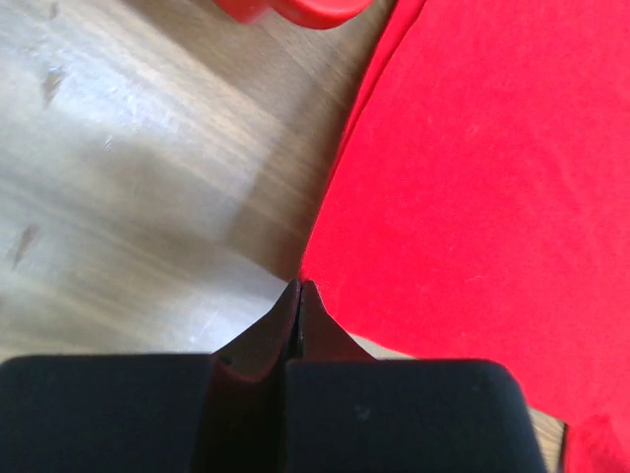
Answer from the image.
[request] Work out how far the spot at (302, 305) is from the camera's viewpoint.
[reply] 11.5 centimeters.
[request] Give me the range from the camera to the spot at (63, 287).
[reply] 15.4 centimeters.
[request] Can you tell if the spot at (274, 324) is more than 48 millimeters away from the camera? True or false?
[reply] True.
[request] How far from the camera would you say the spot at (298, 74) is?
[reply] 18.1 centimeters.
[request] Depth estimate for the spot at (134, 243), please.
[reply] 16.3 centimeters.
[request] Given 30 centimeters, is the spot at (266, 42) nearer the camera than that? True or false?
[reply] True.
